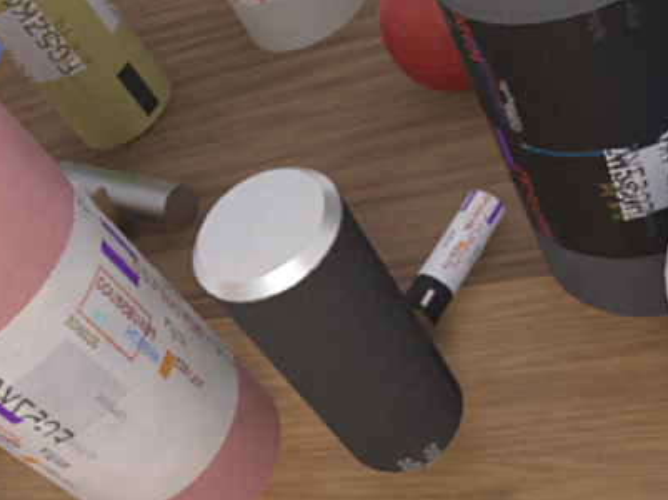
Along the viewing direction, how far away is the battery @ [453, 257], in cm?
About 39.8 centimetres.
Is the camera closer to the can @ [329, 317] than to the jar @ [59, 27]? (Y/N)
Y
In this image, which is closer: the surface at [587, 165] or the surface at [200, 302]?
The nearer one is the surface at [587, 165].
Which has the lower depth value, the surface at [104, 387] or the surface at [252, 477]?
That would be the surface at [104, 387].
how far behind the surface at [443, 295], depth-wise, is the surface at [34, 75], in cm?
Close to 14.8 centimetres.
How far does the surface at [162, 332] lie from the point of view of this shot, in cm?
32.5 centimetres or so.
